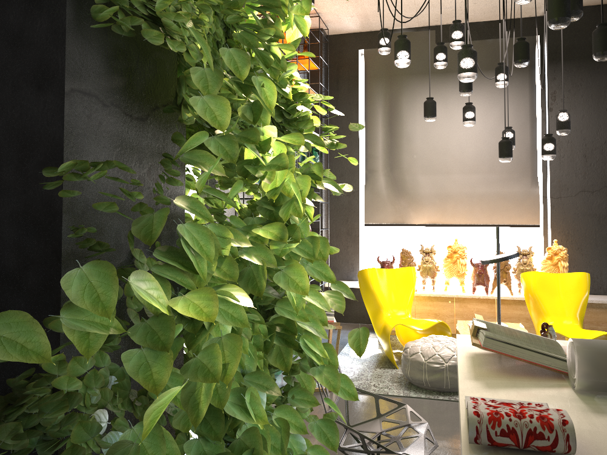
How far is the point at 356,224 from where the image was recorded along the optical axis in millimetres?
7227

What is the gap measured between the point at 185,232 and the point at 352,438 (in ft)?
10.4

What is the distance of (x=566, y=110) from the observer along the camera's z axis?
4.91 meters

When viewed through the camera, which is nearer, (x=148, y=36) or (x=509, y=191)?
(x=148, y=36)

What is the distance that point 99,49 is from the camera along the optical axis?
3.58 ft

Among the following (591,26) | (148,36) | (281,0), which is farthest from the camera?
(591,26)

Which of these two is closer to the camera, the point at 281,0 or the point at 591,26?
the point at 281,0

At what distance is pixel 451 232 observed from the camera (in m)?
7.17

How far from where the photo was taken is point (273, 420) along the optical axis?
3.58ft

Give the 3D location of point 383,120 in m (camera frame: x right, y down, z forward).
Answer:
(1.07, -1.43, 7.10)

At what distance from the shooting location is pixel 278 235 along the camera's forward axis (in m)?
1.01

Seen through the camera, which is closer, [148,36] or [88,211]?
[148,36]

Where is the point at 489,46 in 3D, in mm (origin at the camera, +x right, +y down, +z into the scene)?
(2384, -2315, 6706)

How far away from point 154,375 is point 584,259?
21.7 feet

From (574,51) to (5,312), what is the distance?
23.1 ft

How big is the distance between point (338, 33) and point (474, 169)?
2.59 m

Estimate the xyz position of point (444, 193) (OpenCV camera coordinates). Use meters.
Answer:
(1.83, -0.44, 6.90)

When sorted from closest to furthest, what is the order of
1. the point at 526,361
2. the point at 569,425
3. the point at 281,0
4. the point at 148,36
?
1. the point at 148,36
2. the point at 281,0
3. the point at 569,425
4. the point at 526,361

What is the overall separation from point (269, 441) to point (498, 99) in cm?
653

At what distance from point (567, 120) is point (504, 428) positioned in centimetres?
414

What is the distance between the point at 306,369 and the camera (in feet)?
4.40

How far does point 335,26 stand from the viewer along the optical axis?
273 inches

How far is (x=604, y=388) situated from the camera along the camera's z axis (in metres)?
2.00
